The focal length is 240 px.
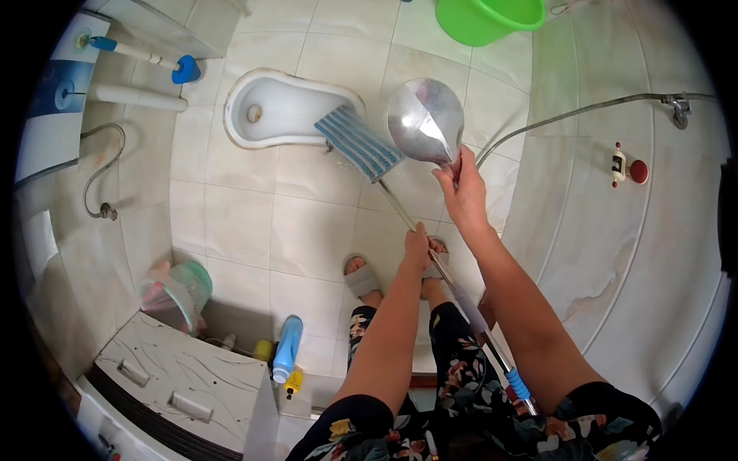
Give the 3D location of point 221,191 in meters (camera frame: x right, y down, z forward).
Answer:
(-0.581, -0.101, 0.759)

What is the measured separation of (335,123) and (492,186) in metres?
0.66

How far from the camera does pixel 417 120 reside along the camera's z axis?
1.025 ft

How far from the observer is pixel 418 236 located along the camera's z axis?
1.787 ft

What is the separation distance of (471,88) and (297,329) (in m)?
1.18

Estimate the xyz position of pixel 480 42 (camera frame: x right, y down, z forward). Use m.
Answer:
(0.423, -0.705, 0.687)

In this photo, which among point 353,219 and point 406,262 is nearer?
point 406,262

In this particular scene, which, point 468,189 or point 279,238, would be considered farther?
point 279,238

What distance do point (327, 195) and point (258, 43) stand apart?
26.18 inches

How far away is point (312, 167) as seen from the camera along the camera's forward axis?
2.573 feet

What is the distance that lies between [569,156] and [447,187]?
1.942 ft

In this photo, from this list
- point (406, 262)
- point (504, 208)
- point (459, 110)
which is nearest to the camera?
point (459, 110)

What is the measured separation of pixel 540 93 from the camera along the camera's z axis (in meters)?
0.71

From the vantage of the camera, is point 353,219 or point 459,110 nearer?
point 459,110

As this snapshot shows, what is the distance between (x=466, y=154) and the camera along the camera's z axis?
35.1cm

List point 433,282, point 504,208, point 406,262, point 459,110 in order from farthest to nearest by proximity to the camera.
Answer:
1. point 504,208
2. point 433,282
3. point 406,262
4. point 459,110

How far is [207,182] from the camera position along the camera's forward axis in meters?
0.74

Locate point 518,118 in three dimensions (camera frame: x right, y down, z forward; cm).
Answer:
(59.5, -41.5, 79.1)

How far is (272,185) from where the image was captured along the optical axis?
0.78m

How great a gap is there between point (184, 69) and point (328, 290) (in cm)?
101.6

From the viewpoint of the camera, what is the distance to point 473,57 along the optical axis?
70.9cm

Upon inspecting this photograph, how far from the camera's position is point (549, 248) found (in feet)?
2.09

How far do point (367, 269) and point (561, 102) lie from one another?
1.00 meters
